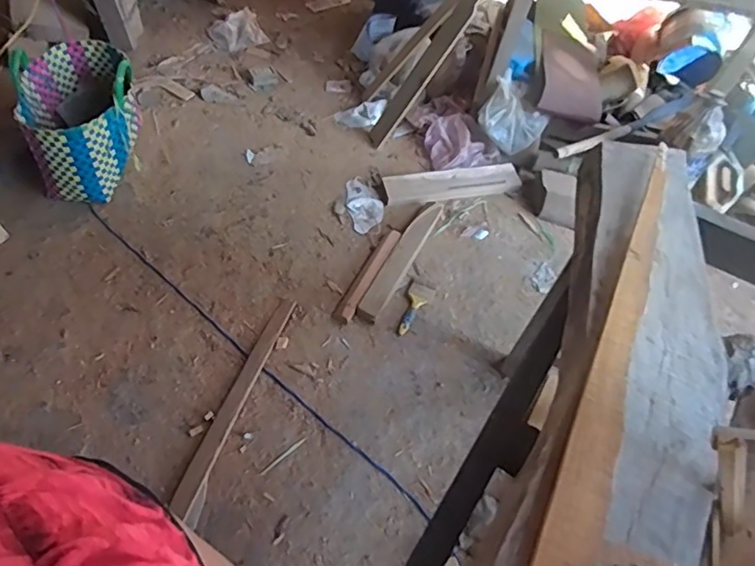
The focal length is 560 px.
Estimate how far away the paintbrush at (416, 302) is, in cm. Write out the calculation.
Opposite edges: (424, 284), (399, 336)
Real span across the view ~ 16.3 cm
Apparent span = sqrt((424 - 399)**2 + (336 - 284)**2) = 58 px
Depth = focal length * real span / apparent span = 560 * 16.3 / 58 = 157.4 cm
